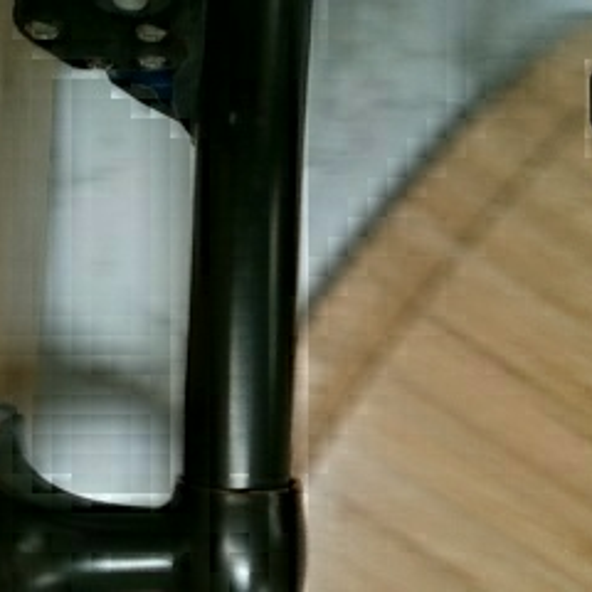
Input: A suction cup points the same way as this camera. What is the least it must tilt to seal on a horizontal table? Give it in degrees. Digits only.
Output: 9
